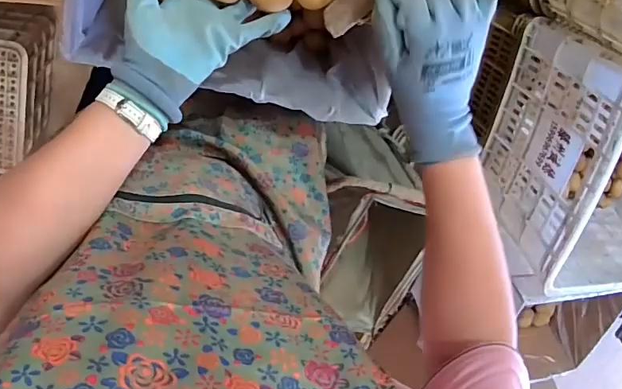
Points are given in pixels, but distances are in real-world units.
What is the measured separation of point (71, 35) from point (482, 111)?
74.9 centimetres

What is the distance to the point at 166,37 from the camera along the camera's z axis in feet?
1.36

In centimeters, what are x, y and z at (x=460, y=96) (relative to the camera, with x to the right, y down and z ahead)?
(13.0, -7.6, 39.8)

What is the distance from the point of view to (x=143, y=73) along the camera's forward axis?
403mm

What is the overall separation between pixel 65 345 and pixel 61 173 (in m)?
0.16

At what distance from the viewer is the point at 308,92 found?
2.137 ft

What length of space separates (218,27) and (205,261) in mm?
220

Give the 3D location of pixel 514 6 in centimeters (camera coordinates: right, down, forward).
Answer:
(40.5, -31.8, 82.4)

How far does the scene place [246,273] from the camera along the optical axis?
386 mm

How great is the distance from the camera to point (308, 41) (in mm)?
892

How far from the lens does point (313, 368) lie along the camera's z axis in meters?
0.30

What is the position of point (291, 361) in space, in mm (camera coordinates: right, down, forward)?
(-7, 104, 299)

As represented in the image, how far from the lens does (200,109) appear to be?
2.484 feet

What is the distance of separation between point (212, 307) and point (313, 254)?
29.6 centimetres

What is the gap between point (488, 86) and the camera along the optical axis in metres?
0.92

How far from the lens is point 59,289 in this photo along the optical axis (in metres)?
0.29
